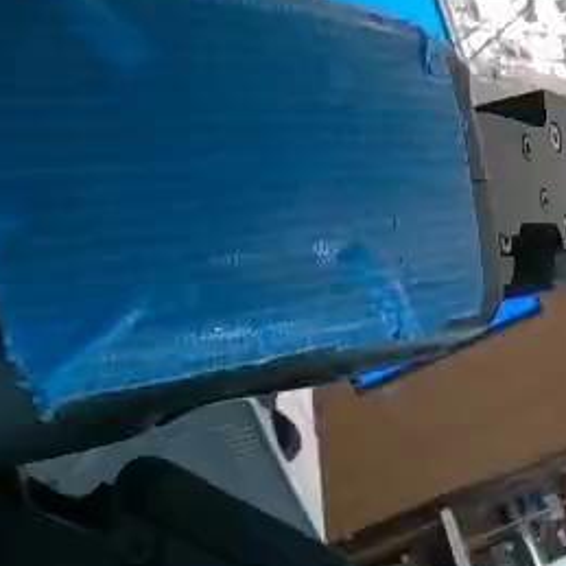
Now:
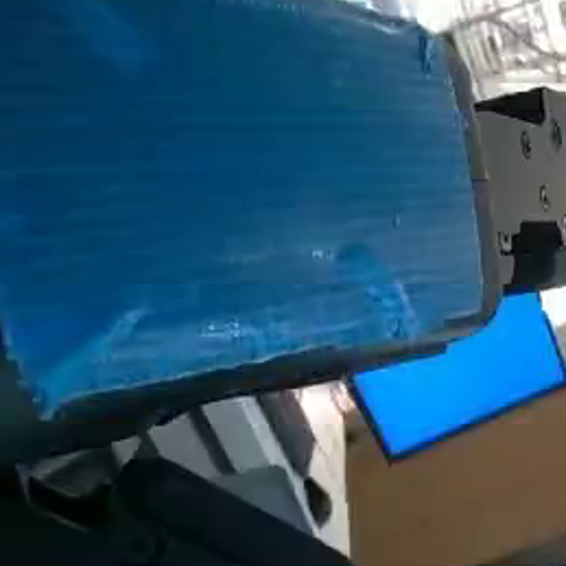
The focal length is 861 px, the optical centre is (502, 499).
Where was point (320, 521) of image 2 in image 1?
[289, 457]
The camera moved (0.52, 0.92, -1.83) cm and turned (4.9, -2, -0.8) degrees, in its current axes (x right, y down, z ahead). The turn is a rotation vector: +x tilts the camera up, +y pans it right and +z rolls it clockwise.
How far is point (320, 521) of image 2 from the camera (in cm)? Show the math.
In image 1: (289, 457)
Lens distortion: small
Without the rotation = (289, 457) rotated by (-4.9, 2, 0.8) degrees = (321, 528)
Disparity in y = 528 - 521 = 7 px, too small to triangulate
Depth by eye ≈ 132.8 cm
